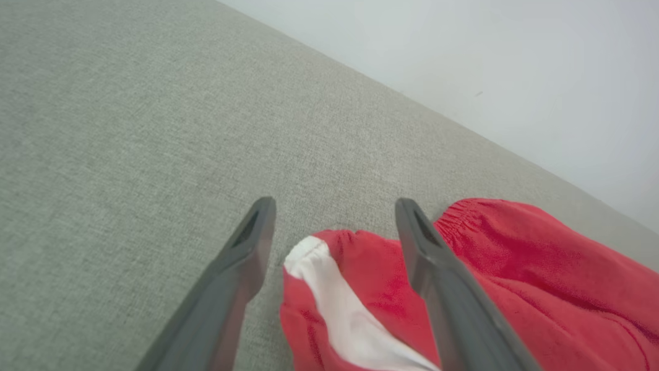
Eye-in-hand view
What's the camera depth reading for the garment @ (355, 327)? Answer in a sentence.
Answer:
It's roughly 147 millimetres from the lens.
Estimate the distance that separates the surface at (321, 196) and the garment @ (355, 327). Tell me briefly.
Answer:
83 millimetres or so.
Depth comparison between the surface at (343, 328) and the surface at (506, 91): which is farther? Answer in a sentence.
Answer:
The surface at (506, 91), it's more distant.
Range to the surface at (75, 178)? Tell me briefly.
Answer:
Close to 147 millimetres.
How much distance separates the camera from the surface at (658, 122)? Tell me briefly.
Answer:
Approximately 526 millimetres.
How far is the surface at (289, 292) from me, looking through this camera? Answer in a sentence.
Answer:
The surface at (289, 292) sits about 143 millimetres away.
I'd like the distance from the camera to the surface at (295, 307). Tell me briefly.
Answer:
Roughly 139 millimetres.
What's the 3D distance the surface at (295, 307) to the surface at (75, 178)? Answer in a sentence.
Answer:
The distance is about 128 millimetres.
